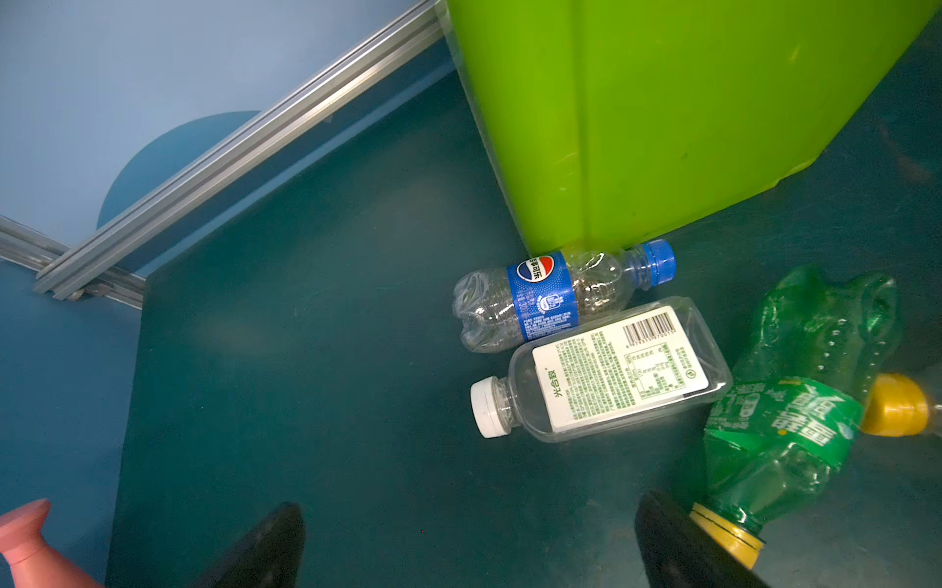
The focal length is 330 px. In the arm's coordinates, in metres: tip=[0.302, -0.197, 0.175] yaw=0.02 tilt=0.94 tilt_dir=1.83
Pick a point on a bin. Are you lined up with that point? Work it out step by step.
Bin: pixel (663, 128)
Where the gripper would land if lowered straight down: (533, 492)
Error right in the image ≈ 0.098 m
Error up in the image ≈ 0.160 m
Image right, in the arm's axes = (cos(yaw), sin(yaw)) = (cos(0.02), sin(0.02)) = (1.000, 0.020)
Image up, in the arm's axes = (-sin(yaw), cos(yaw)) = (-0.020, 1.000)
Move = error right · image right + error up · image up = 0.098 · (1.000, 0.020) + 0.160 · (-0.020, 1.000) = (0.095, 0.162) m
New position = tip + move = (0.302, -0.197) + (0.095, 0.162) = (0.397, -0.035) m
Distance to move = √(0.095² + 0.162²) = 0.188 m
Lined up (within 0.02 m)? 0.188 ≥ 0.02, so no
